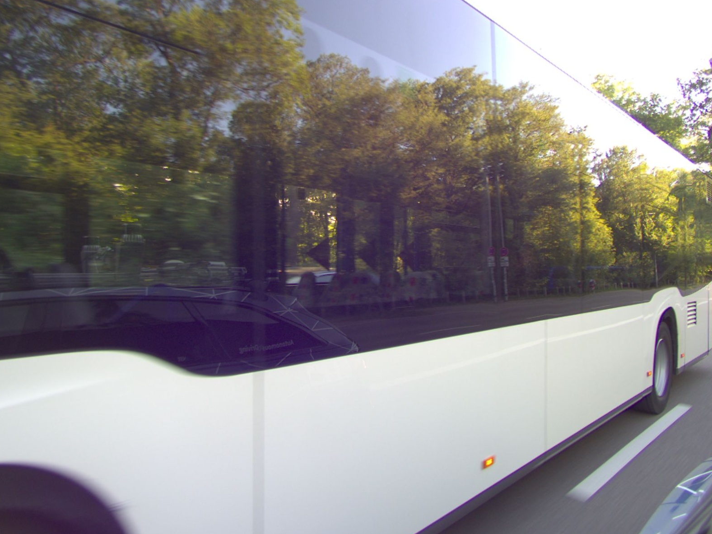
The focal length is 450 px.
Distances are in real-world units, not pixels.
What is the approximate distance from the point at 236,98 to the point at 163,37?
237 mm

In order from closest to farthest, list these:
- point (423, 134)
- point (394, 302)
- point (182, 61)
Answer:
point (182, 61), point (423, 134), point (394, 302)

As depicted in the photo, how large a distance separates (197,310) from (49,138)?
1.62 m

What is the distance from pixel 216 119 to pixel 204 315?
2.83 metres

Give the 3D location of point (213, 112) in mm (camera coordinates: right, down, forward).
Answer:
(-409, -426, 1260)

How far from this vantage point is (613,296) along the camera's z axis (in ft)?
12.0

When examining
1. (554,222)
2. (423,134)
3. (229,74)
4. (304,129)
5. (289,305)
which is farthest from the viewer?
(554,222)

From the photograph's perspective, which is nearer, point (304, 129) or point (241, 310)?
point (304, 129)

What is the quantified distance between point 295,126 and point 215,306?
2.64 metres

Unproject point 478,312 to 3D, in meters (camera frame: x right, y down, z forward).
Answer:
(1.64, 0.59, 6.14)

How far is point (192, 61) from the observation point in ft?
4.13

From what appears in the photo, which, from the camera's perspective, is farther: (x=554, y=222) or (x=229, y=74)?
(x=554, y=222)

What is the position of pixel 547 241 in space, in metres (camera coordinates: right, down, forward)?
(3.45, -0.45, 8.30)

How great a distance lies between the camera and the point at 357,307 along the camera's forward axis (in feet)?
13.3

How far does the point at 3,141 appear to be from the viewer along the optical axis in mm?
2706

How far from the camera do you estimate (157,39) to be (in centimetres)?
115

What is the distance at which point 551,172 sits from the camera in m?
6.30

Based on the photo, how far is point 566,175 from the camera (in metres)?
6.53

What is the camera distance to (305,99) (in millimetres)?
1524

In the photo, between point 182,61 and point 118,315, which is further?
point 118,315

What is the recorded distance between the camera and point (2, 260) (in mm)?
2724

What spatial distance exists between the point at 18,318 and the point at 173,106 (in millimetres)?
1833

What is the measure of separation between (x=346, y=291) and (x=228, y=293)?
1083 millimetres
